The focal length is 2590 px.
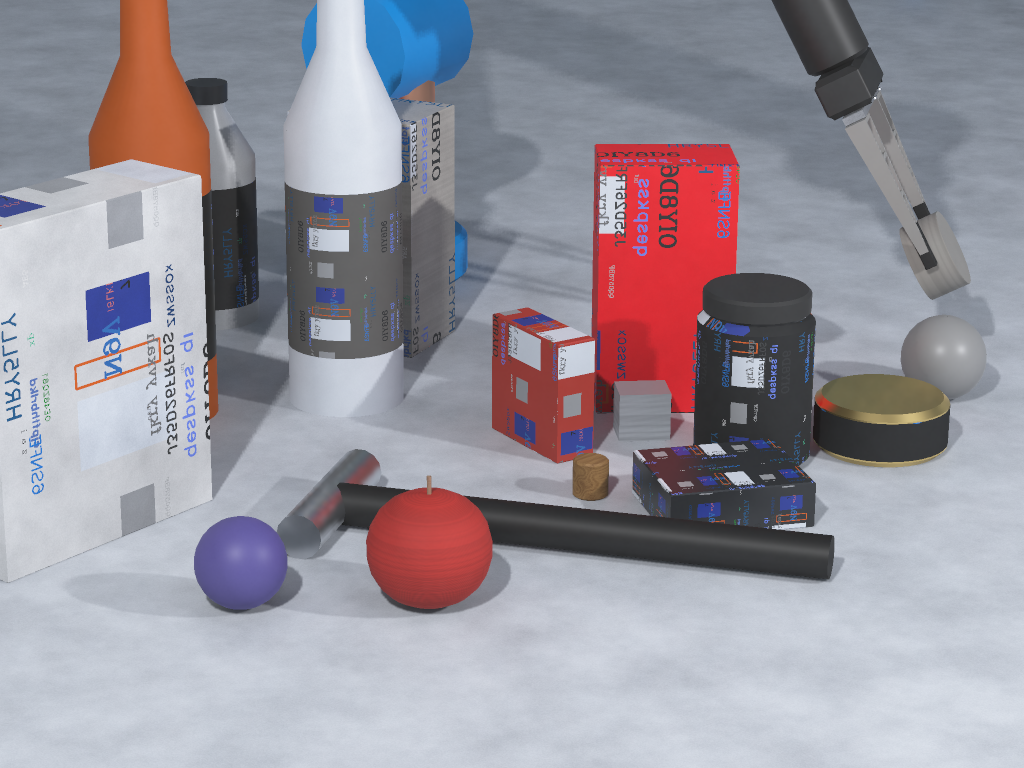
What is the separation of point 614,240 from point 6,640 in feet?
1.643

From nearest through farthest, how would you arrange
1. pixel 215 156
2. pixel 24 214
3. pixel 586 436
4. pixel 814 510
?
1. pixel 24 214
2. pixel 814 510
3. pixel 586 436
4. pixel 215 156

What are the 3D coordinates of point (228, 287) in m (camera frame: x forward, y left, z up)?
(1.855, 0.203, 0.069)

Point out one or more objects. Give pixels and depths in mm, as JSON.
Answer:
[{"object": "jar", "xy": [755, 362], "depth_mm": 1563}, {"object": "cylinder", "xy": [590, 476], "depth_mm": 1549}]

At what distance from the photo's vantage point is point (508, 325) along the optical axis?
163.3cm

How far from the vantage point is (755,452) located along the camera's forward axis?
155.5 cm

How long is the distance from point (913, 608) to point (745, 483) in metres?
0.142

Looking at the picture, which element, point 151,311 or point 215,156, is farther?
point 215,156

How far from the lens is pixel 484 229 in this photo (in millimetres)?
2117

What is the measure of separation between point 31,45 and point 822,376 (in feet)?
4.270

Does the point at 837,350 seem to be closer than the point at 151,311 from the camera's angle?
No

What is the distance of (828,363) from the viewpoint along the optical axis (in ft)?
5.908

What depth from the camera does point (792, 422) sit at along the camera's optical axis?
1583 millimetres

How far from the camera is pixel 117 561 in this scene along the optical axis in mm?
1464

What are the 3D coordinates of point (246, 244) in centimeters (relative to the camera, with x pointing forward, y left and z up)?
(185.5, 19.0, 10.0)

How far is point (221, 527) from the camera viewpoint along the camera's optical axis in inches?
54.60

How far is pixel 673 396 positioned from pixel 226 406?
0.967 ft

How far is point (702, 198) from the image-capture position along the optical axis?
1.655 metres
